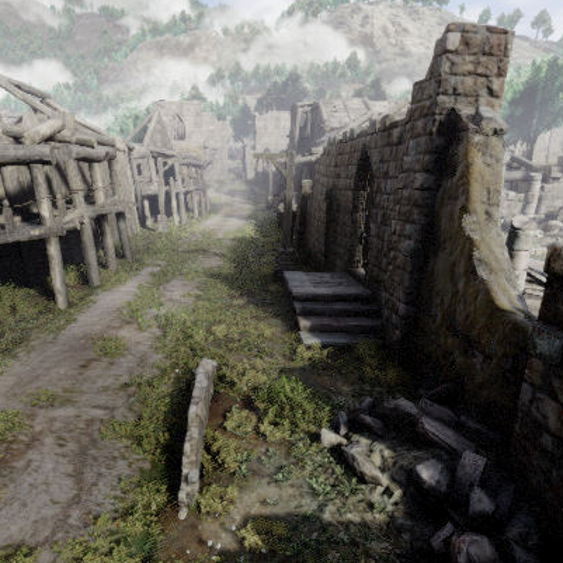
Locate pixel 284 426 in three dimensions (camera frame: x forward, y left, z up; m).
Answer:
(8.08, -0.02, -2.66)

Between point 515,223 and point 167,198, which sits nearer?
point 515,223

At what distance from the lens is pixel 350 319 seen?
12877mm

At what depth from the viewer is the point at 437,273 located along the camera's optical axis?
32.2 ft

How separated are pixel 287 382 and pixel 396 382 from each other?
2526 mm

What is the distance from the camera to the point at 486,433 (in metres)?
7.30

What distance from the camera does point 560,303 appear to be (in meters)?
5.90

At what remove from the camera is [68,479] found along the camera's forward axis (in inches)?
245

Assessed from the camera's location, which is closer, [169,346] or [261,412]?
[261,412]

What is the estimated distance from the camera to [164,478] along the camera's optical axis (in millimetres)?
6753

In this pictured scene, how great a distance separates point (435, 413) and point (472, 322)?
5.71 feet

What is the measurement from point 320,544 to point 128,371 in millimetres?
5515

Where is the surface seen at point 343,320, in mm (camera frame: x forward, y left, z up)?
(12679, -1630, -1130)

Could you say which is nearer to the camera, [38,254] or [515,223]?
[515,223]

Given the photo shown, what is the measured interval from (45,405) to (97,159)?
11.9 meters

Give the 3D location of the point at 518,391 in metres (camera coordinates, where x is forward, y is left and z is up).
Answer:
(7.03, -3.44, -1.65)

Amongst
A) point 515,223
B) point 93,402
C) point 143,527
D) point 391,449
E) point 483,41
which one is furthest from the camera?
point 515,223

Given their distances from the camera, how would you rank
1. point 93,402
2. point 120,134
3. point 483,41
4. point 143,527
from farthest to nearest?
point 120,134 > point 483,41 > point 93,402 > point 143,527

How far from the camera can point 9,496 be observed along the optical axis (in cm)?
582

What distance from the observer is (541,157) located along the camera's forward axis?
181 feet

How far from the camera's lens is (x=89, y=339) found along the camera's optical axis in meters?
10.8

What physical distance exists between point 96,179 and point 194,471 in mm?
14288

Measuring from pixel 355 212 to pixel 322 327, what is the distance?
17.7 feet
